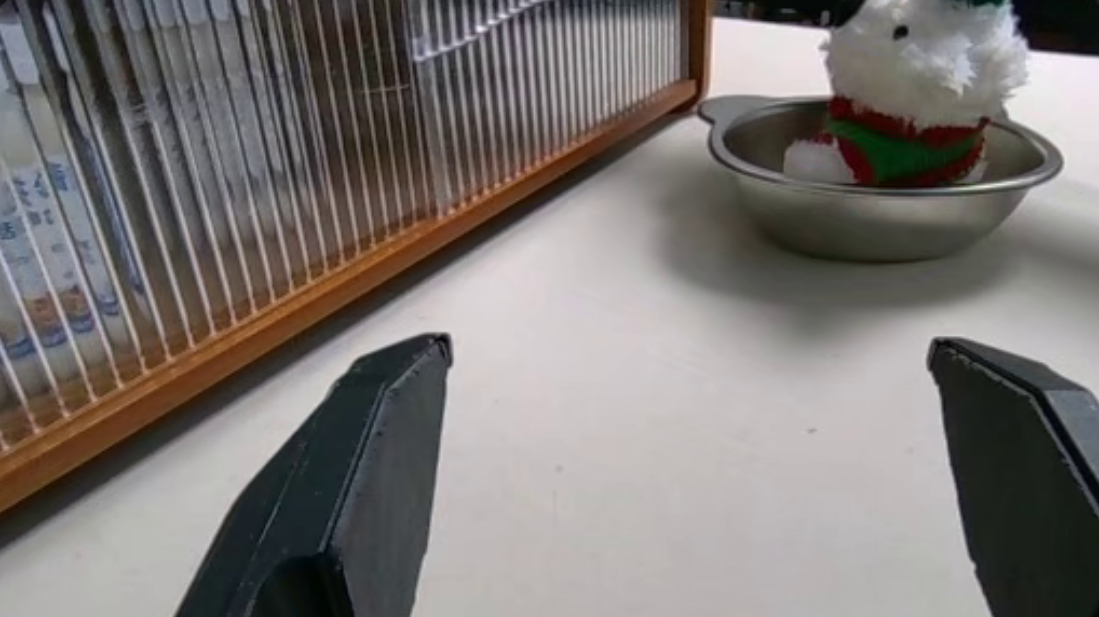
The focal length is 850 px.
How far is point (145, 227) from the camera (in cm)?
23.5
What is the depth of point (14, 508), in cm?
21.3
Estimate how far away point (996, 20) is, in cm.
30.2
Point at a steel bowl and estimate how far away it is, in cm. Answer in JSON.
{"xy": [856, 223], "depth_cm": 33.3}
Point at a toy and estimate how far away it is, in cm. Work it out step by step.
Location: (927, 50)
Opposite edges: (837, 11), (1025, 75)
Apparent size = √((1025 - 837)² + (75 - 11)²) = 199 px
Physical size ≈ 7.5 cm
Depth = focal length · physical size / apparent size = 850 · 7.5 / 199 = 32.0 cm
